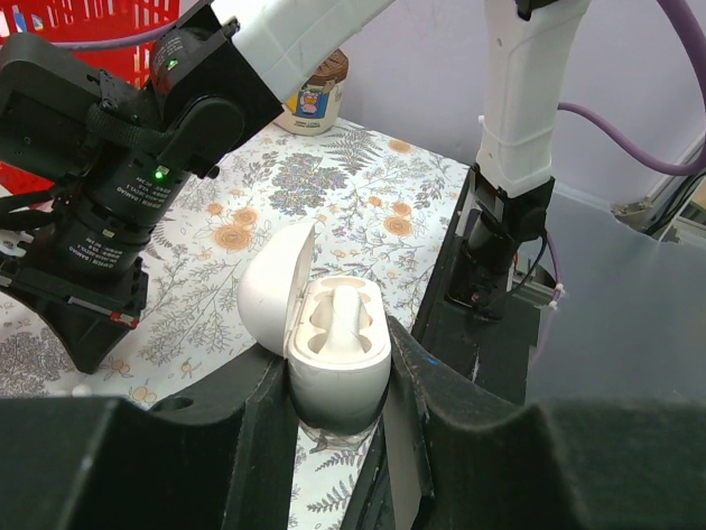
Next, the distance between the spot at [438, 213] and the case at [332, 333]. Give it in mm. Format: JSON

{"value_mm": 564}

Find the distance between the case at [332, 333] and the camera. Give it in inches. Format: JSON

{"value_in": 4.0}

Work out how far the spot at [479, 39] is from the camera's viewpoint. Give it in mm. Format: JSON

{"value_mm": 679}

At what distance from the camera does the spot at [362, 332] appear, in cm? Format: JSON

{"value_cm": 10.4}

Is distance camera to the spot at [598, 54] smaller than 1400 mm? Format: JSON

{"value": true}

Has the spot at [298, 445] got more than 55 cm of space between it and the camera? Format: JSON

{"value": false}

